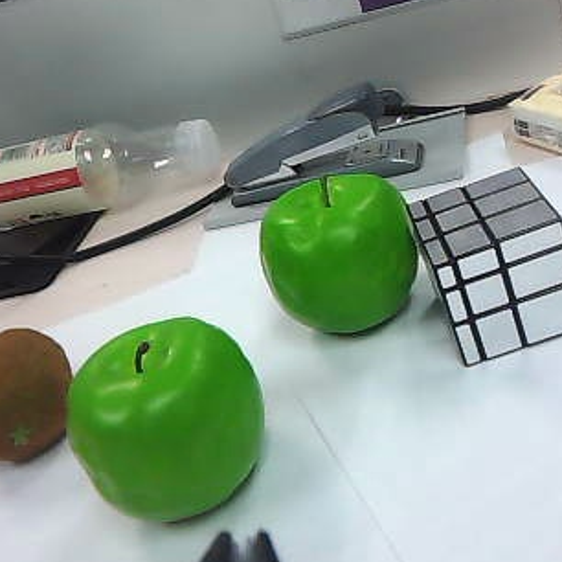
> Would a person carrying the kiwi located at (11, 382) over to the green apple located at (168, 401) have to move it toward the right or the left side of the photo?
right
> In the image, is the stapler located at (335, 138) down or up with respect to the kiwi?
up
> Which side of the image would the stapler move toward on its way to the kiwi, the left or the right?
left
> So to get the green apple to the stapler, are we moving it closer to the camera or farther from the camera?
farther
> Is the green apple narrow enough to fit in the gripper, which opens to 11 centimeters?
yes
